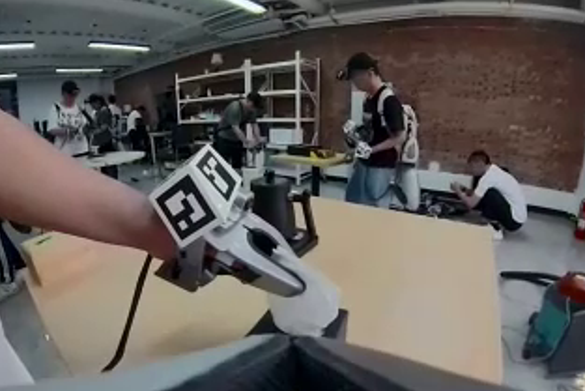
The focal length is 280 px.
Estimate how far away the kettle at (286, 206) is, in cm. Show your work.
Real size ≈ 20.4 cm
Edges: (260, 180), (316, 237)
Apparent size = √((316 − 260)² + (237 − 180)²) = 80 px
Distance = focal length × real size ÷ apparent size = 280 × 20.4 ÷ 80 = 71.4 cm
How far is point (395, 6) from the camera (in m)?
3.150
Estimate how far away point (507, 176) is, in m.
2.343
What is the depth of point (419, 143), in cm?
374.8
